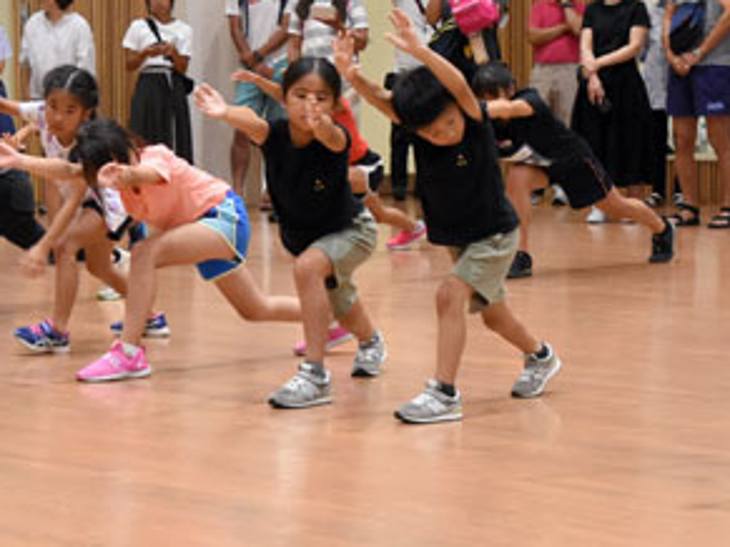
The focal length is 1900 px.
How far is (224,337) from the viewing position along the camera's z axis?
24.7ft

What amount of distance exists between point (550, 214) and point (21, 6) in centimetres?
428

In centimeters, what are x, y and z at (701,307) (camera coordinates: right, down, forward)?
(145, 14, 821)

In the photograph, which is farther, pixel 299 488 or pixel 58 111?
pixel 58 111

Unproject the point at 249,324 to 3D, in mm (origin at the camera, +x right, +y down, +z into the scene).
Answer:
(-481, 214, 7898)

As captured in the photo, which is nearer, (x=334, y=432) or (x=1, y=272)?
(x=334, y=432)

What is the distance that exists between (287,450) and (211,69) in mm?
8073

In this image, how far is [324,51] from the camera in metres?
12.1

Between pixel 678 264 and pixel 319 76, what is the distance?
411 centimetres

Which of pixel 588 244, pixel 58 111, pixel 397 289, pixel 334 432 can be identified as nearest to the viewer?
pixel 334 432

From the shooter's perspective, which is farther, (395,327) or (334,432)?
(395,327)

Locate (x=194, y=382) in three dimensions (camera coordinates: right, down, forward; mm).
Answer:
(-591, 378, 6571)

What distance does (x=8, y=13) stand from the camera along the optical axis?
13946 millimetres

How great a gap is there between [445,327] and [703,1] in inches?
254

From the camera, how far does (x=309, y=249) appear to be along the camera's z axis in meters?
6.30

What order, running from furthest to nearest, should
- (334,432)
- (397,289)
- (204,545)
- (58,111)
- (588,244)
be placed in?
(588,244) → (397,289) → (58,111) → (334,432) → (204,545)

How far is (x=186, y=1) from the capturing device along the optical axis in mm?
13049

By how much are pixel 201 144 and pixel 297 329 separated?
5855mm

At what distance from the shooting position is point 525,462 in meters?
5.28

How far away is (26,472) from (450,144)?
1.70m

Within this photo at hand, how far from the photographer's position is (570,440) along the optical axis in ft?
18.3

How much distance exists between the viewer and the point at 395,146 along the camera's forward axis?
13.3 m

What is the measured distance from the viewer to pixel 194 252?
21.5ft
